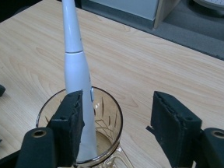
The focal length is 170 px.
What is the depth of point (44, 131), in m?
0.07
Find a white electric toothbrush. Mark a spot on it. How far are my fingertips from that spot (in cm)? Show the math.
Where the fingertips would meet: at (116, 102), depth ≈ 11.2 cm
White electric toothbrush: at (74, 66), depth ≈ 14.1 cm
Forward = object depth - fingertip depth = 14.1 - 11.2 = 2.9 cm
Right of the fingertips ≈ -3.2 cm
Down from the fingertips ≈ -2.9 cm
Straight-line distance = sqrt(forward^2 + right^2 + down^2) = sqrt(2.9^2 + (-3.2)^2 + (-2.9)^2) = 5.2 cm
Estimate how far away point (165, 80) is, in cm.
30.4
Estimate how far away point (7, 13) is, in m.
1.28
